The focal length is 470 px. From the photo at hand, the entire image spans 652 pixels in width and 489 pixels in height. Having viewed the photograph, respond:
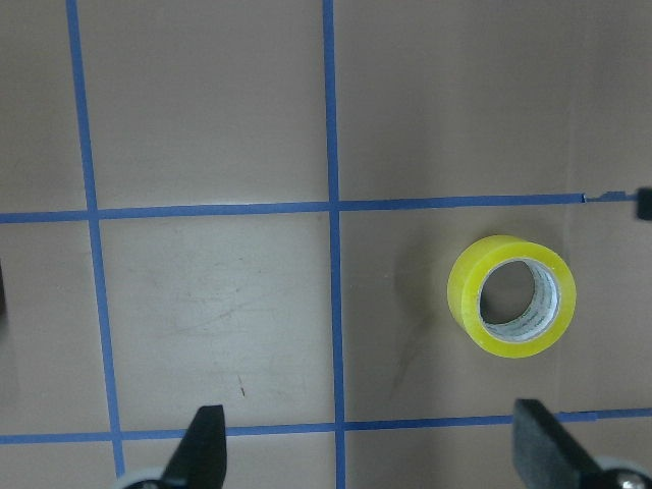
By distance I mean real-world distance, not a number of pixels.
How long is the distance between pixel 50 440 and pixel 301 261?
33.2cm

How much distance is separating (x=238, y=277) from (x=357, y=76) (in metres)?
0.229

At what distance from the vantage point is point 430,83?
0.454m

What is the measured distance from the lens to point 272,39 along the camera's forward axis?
0.444 metres

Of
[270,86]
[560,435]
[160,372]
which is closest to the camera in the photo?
[560,435]

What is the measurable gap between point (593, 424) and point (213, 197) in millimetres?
474

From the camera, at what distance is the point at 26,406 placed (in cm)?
49.4

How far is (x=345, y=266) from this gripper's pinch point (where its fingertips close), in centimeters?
32.2

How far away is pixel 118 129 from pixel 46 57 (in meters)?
0.092

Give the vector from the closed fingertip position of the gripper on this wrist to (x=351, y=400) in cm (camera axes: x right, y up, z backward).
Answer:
(1.1, -10.9, -34.2)

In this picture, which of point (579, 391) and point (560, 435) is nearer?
point (560, 435)

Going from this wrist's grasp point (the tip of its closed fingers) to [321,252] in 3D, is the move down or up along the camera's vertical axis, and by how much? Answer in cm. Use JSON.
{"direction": "up", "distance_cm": 5.0}

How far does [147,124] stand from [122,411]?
298mm

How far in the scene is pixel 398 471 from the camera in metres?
0.517

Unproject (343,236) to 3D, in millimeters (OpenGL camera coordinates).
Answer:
(13, 7, -475)

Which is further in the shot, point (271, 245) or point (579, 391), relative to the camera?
point (579, 391)

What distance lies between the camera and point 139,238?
470 mm

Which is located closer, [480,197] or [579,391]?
[480,197]

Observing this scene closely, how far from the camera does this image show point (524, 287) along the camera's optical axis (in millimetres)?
491

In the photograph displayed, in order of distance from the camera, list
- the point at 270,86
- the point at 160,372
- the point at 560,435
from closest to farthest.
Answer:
the point at 560,435
the point at 270,86
the point at 160,372

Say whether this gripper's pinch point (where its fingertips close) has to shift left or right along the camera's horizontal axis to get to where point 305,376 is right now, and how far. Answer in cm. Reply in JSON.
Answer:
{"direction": "left", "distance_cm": 3.9}

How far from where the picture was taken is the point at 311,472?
0.514 m

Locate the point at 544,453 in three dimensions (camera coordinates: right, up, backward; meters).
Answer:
(0.056, -0.056, -0.124)

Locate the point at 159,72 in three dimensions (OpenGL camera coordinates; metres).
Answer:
(-0.162, 0.162, -0.446)

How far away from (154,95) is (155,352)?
0.848 feet

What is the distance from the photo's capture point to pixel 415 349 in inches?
19.54

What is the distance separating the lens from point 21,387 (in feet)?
1.610
